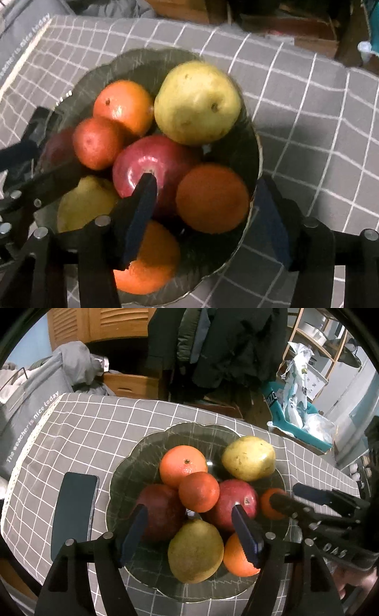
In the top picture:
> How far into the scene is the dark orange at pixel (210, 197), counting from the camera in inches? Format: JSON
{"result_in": 4.9}
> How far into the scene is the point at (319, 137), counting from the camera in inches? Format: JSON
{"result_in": 6.5}
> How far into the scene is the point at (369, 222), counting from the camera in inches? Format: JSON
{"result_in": 5.5}
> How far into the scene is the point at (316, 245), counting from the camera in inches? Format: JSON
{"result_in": 2.5}
